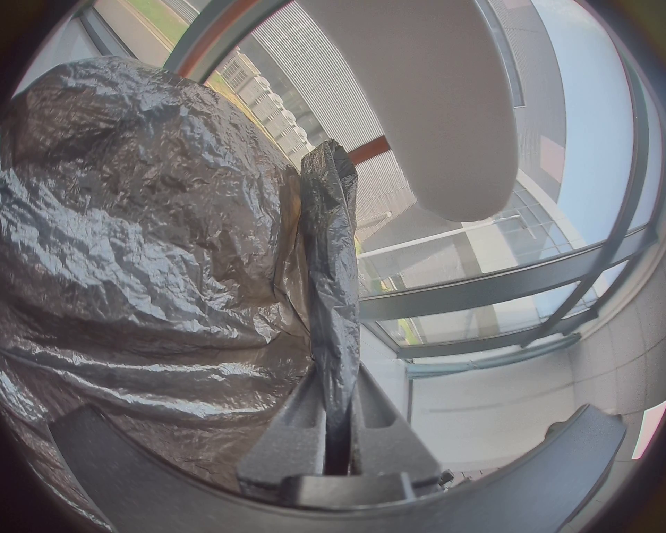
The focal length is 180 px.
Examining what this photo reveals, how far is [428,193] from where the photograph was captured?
188 mm

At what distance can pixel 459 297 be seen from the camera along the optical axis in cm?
91.1

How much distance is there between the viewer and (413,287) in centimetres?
107.8

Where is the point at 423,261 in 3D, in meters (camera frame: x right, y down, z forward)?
(0.472, -0.027, 0.879)

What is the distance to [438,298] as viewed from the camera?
0.977 m

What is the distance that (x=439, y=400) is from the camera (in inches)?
90.38

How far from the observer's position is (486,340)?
161.8 centimetres

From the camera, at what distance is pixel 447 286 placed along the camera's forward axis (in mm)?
984

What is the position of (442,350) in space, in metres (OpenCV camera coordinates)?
(1.366, 1.044, 1.910)

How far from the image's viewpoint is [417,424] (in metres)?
2.237

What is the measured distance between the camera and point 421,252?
32.84 inches
